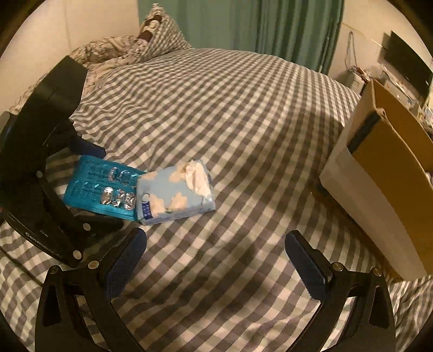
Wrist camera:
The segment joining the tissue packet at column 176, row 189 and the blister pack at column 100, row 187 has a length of 8.6 centimetres.
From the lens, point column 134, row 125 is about 21.6 centimetres away.
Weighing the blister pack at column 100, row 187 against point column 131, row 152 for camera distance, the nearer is the blister pack at column 100, row 187.
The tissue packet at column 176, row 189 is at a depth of 14.5 centimetres.
